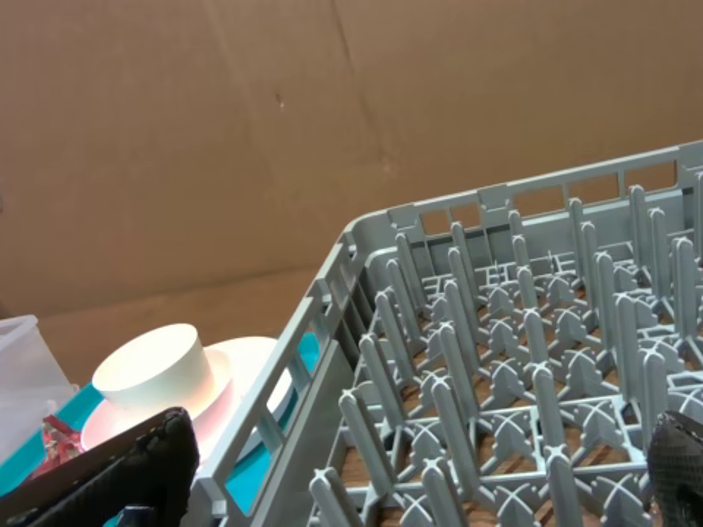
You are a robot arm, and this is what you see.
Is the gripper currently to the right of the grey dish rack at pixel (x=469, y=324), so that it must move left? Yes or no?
No.

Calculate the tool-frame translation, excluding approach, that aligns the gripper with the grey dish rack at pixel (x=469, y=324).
Right by 1.5 inches, down by 5.4 inches.

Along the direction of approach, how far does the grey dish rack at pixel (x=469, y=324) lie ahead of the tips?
10.3 inches.

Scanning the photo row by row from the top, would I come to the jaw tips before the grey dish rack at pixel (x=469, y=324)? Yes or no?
No.

